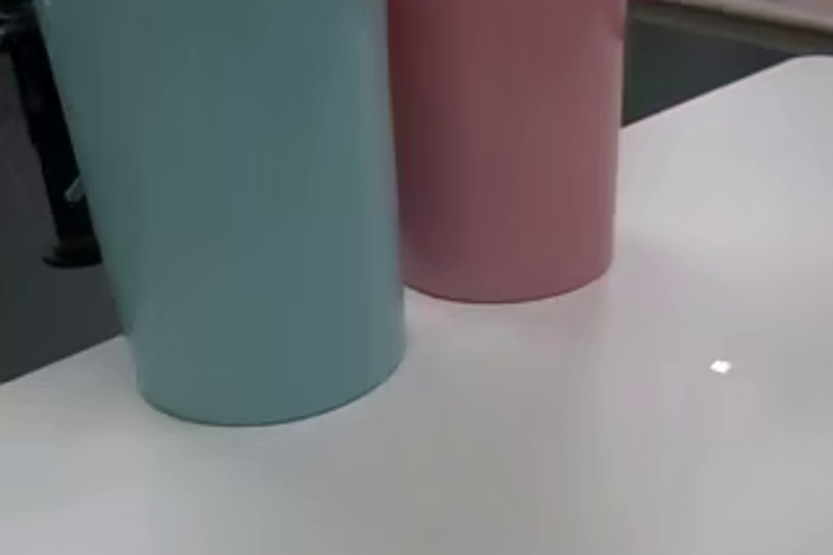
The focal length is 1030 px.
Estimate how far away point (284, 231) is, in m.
0.47
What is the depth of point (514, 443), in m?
0.50
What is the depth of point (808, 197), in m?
0.76
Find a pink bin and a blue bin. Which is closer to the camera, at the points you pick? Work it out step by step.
Pink bin: at (506, 30), depth: about 53.6 cm
Blue bin: at (231, 124), depth: about 43.5 cm
Compare the depths: 43.5 < 53.6
Answer: blue bin
